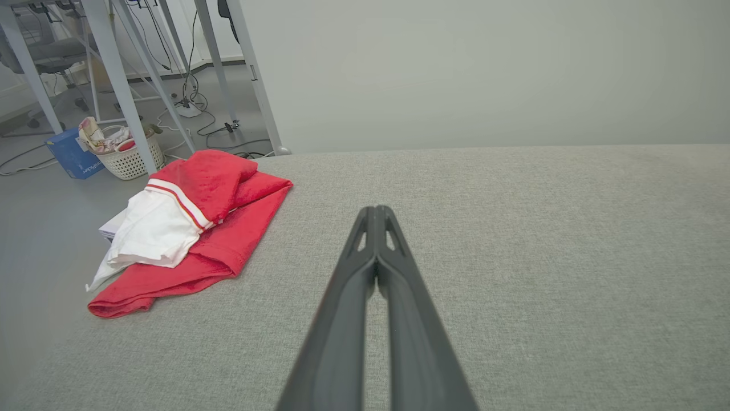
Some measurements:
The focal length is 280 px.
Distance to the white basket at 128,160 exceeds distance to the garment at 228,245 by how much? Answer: 83.8 centimetres
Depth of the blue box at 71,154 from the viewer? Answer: 115.0 centimetres
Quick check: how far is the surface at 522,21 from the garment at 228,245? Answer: 60.3 centimetres
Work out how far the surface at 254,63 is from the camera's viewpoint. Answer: 62.1 centimetres
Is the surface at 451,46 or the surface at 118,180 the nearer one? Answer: the surface at 451,46
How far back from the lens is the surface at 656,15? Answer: 45.5 centimetres
